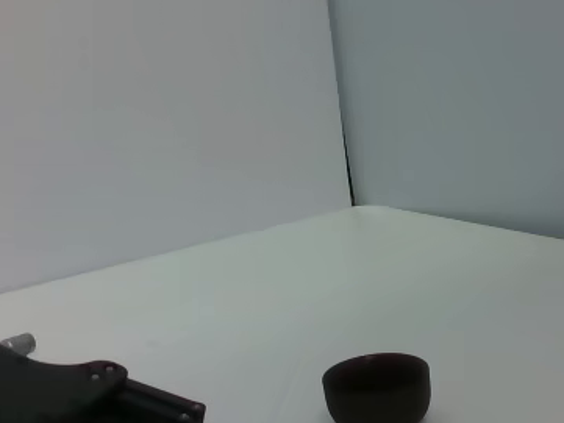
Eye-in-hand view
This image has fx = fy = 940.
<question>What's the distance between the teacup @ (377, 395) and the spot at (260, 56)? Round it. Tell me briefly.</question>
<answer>The vector from the teacup @ (377, 395) to the spot at (260, 56) has a length of 21in.</answer>
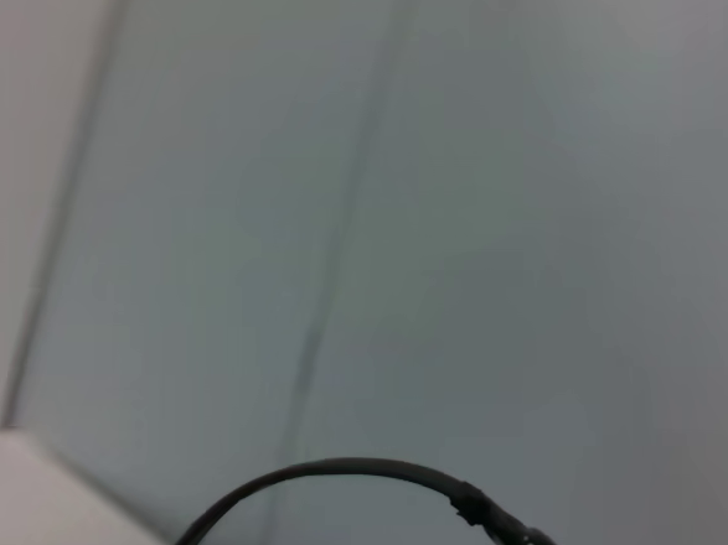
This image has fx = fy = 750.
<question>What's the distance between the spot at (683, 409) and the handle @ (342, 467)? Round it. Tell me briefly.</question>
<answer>The vector from the spot at (683, 409) to the handle @ (342, 467) has a length of 9in.</answer>
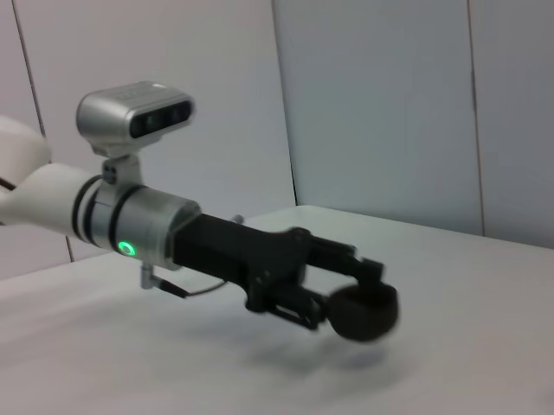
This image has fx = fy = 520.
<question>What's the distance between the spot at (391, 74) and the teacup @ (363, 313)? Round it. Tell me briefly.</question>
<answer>The vector from the spot at (391, 74) to the teacup @ (363, 313) has a length of 19in.</answer>
